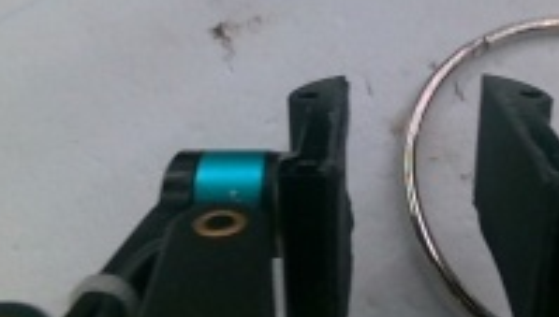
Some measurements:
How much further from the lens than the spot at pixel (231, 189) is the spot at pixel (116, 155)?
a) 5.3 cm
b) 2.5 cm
a)
